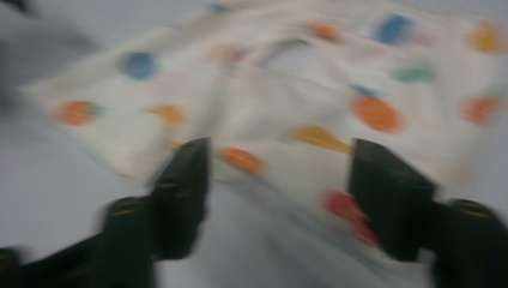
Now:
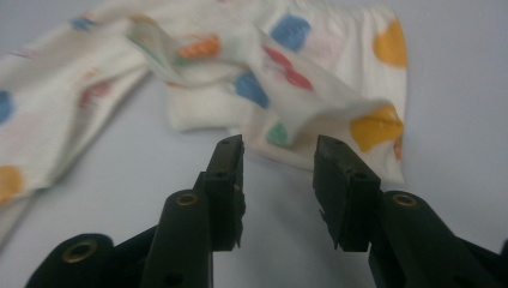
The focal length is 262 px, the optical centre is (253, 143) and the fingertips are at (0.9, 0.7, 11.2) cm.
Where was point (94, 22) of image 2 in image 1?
[226, 9]
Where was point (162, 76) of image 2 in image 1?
[298, 50]
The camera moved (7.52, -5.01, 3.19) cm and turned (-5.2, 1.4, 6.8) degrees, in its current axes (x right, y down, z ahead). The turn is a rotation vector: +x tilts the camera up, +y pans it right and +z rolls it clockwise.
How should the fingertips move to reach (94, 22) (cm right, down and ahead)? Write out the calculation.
Same point in image 1: (226, 9)
Lens distortion: small
With the camera's turn undone = (226, 9) rotated by (5.2, -1.4, -6.8) degrees = (200, -18)
Disparity in x = 200 - 94 = 106 px
Pixels from centre = 200 - 253 = -53 px
Depth = (focal length · move right - pixels from centre · move ahead) / disparity = (262 · 7.52 - (-53) · 3.19) / 106 = (1970.24 - (-169.07)) / 106 = 2139.31 / 106 = 20.2 cm
Right of the camera ≈ -12.5 cm
Down from the camera ≈ -9.5 cm
From the fingertips = (right, down, depth) - fingertips = (-12.5, -9.5, 20.2) - (0.9, 0.7, 11.2) = (-13.4, -10.2, 9.0) cm
Between the fingers? no
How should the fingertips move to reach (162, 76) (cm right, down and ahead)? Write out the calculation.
Same point in image 1: (298, 50)
Lens distortion: small
With the camera's turn undone = (298, 50) rotated by (5.2, -1.4, -6.8) degrees = (280, 18)
Disparity in x = 280 - 162 = 118 px
Pixels from centre = 280 - 253 = 27 px
Depth = (focal length · move right - pixels from centre · move ahead) / disparity = (262 · 7.52 - 27 · 3.19) / 118 = (1970.24 - 86.13) / 118 = 1884.11 / 118 = 16.0 cm
Right of the camera = (x - centre x) · depth / focal length = (162 - 253) · 16.0 / 262 = -5.6 cm
Down from the camera = (y - centre y) · depth / focal length = (76 - 143) · 16.0 / 262 = -4.1 cm
From the fingertips = (right, down, depth) - fingertips = (-5.6, -4.1, 16.0) - (0.9, 0.7, 11.2) = (-6.5, -4.8, 4.8) cm
Between the fingers? no
